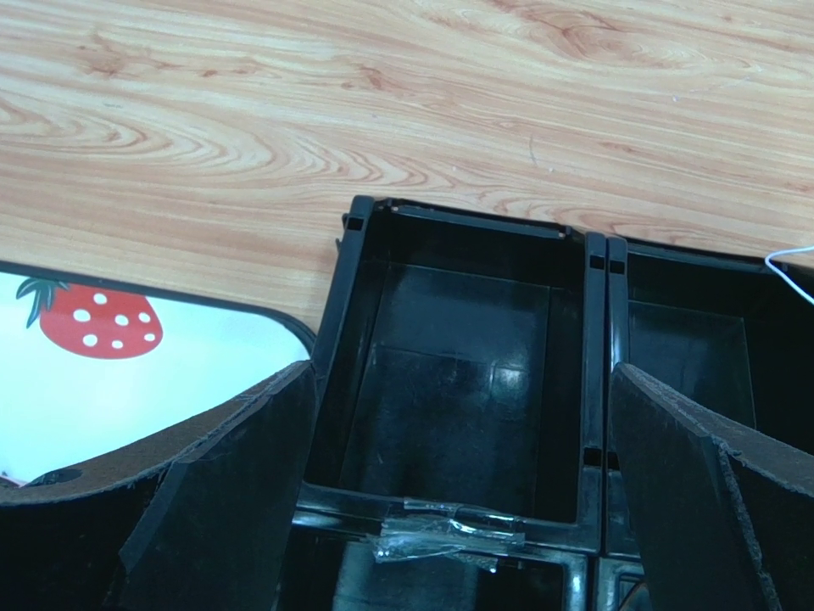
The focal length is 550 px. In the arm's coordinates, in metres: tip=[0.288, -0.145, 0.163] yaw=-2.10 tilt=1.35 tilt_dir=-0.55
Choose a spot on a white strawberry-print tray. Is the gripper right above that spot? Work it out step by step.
White strawberry-print tray: at (64, 366)
Spot straight below the gripper: (435, 479)
Gap right in the image ~ -0.199 m
Gap up in the image ~ 0.051 m
Image right, in the arm's axes = (cos(yaw), sin(yaw)) = (cos(-2.10), sin(-2.10)) = (-0.505, -0.863)
Image up, in the arm's axes = (-sin(yaw), cos(yaw)) = (0.863, -0.505)
Move = gap right * image right + gap up * image up = -0.199 * (-0.505, -0.863) + 0.051 * (0.863, -0.505) = (0.145, 0.146) m
Target = tip + move = (0.288, -0.145) + (0.145, 0.146) = (0.433, 0.001) m
Distance to move = sqrt(0.145**2 + 0.146**2) = 0.206 m
Lined up (within 0.02 m)? 0.206 >= 0.02, so no
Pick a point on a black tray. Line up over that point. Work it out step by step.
Black tray: at (459, 355)
Spot straight below the gripper: (435, 479)
Gap right in the image ~ 0.011 m
Gap up in the image ~ 0.068 m
Image right, in the arm's axes = (cos(yaw), sin(yaw)) = (cos(-2.10), sin(-2.10)) = (-0.505, -0.863)
Image up, in the arm's axes = (-sin(yaw), cos(yaw)) = (0.863, -0.505)
Move = gap right * image right + gap up * image up = 0.011 * (-0.505, -0.863) + 0.068 * (0.863, -0.505) = (0.053, -0.044) m
Target = tip + move = (0.288, -0.145) + (0.053, -0.044) = (0.341, -0.189) m
Distance to move = sqrt(0.053**2 + (-0.044)**2) = 0.069 m
Lined up already (within 0.02 m)? 0.069 >= 0.02, so no
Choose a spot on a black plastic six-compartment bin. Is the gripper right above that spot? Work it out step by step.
Black plastic six-compartment bin: at (489, 308)
Spot straight below the gripper: (435, 479)
Gap right in the image ~ 0.028 m
Gap up in the image ~ 0.099 m
Image right, in the arm's axes = (cos(yaw), sin(yaw)) = (cos(-2.10), sin(-2.10)) = (-0.505, -0.863)
Image up, in the arm's axes = (-sin(yaw), cos(yaw)) = (0.863, -0.505)
Move = gap right * image right + gap up * image up = 0.028 * (-0.505, -0.863) + 0.099 * (0.863, -0.505) = (0.071, -0.074) m
Target = tip + move = (0.288, -0.145) + (0.071, -0.074) = (0.359, -0.219) m
Distance to move = sqrt(0.071**2 + (-0.074)**2) = 0.103 m
Lined up (within 0.02 m)? 0.103 >= 0.02, so no
